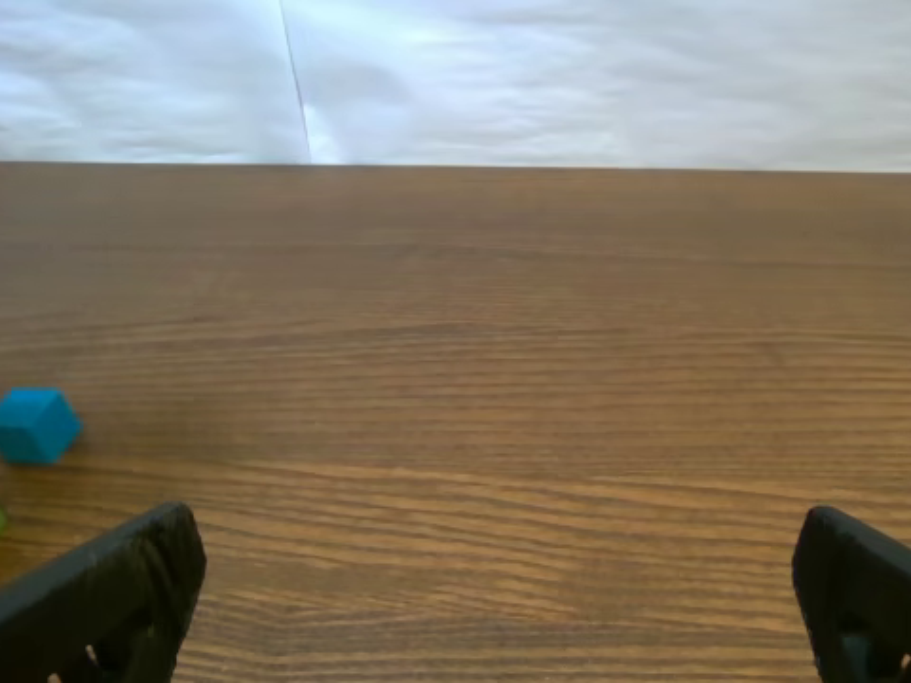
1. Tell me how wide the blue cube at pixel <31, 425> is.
Roughly 41 mm.
